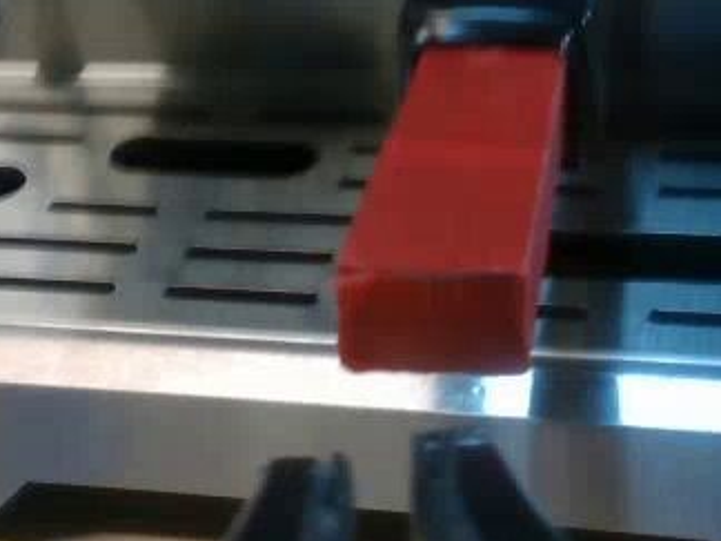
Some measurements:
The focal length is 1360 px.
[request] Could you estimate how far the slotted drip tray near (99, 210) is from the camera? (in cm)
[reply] 34.4 centimetres.
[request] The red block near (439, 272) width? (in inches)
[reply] 0.8 inches.
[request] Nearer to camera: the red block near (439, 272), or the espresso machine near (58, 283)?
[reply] The red block.
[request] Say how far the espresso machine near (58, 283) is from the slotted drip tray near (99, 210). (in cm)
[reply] 3.0 centimetres.
